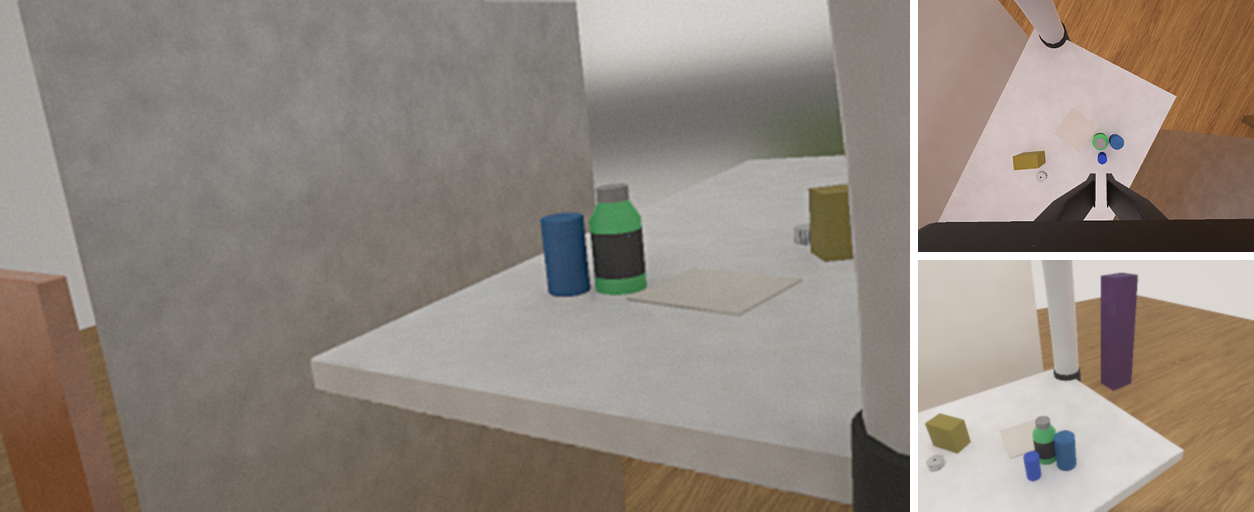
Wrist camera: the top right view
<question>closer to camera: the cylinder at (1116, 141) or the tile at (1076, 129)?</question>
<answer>cylinder</answer>
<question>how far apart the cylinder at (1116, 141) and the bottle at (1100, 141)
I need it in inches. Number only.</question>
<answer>2.1</answer>
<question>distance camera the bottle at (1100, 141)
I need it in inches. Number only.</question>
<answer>17.2</answer>
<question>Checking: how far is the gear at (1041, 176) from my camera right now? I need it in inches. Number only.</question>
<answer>21.2</answer>
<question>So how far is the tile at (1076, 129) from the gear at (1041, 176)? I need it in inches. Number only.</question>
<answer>7.6</answer>
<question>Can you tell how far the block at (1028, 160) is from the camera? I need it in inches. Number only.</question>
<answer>19.3</answer>
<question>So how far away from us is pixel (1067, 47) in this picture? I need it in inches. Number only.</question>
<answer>21.2</answer>
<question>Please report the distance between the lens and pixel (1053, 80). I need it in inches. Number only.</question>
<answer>21.5</answer>
